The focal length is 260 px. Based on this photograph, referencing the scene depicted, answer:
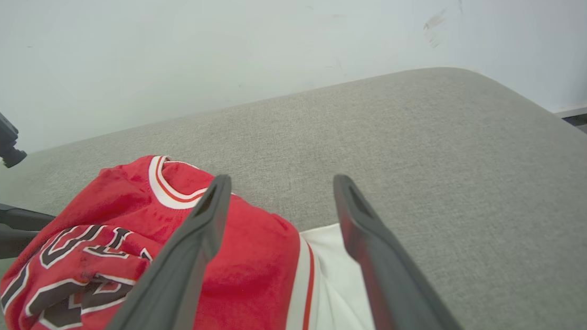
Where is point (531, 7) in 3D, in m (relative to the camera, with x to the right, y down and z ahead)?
(0.504, -0.334, 0.542)

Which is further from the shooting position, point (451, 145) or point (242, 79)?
point (242, 79)

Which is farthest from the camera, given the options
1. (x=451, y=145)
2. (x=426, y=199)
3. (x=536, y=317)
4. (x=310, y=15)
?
(x=310, y=15)

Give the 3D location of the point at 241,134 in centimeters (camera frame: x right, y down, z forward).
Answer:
(-7.0, -4.1, 34.0)

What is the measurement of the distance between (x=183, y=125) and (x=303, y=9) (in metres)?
0.330

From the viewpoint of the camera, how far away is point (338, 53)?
567 millimetres

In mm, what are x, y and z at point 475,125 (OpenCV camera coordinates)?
(201, -44, 291)

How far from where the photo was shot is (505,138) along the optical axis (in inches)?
10.60

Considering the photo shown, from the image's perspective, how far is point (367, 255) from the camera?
2.95 inches

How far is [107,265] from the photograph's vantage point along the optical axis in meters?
0.157

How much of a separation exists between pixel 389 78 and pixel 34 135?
2.812ft

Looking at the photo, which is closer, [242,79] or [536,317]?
[536,317]

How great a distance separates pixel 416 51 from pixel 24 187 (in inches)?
29.80

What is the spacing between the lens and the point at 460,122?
0.975 ft

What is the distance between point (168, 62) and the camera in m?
0.539

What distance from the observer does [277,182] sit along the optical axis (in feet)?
0.839

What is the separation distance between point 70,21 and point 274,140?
0.517 meters

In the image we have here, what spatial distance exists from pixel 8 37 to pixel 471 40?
0.991 meters

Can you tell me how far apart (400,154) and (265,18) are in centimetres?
40.7

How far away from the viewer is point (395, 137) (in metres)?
0.290

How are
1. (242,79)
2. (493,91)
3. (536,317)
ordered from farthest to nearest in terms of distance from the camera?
(242,79) > (493,91) > (536,317)

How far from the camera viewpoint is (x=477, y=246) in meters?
0.187

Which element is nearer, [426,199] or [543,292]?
[543,292]
